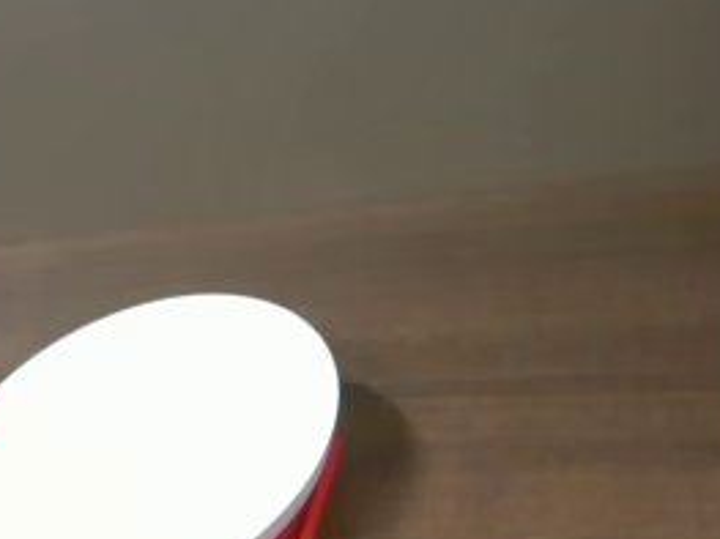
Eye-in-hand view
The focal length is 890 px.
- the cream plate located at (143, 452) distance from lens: 16.3 inches
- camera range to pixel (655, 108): 22.5 inches
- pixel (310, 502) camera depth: 13.9 inches
